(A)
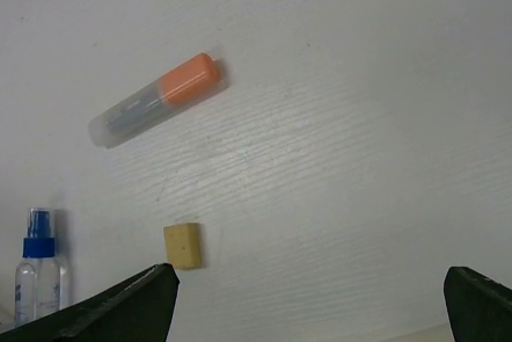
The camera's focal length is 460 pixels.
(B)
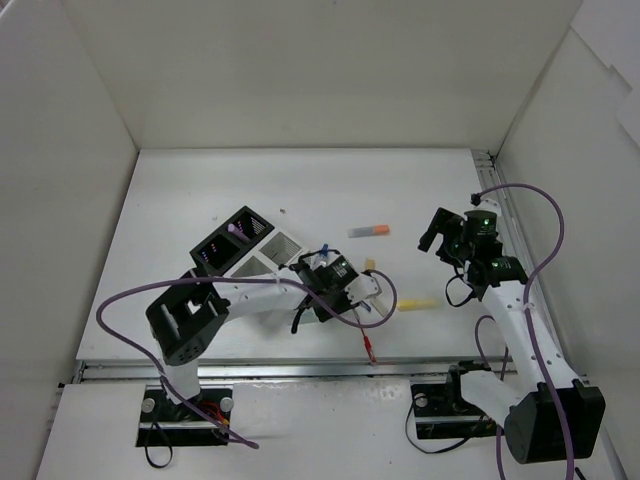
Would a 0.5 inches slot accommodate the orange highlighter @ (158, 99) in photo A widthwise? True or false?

False.

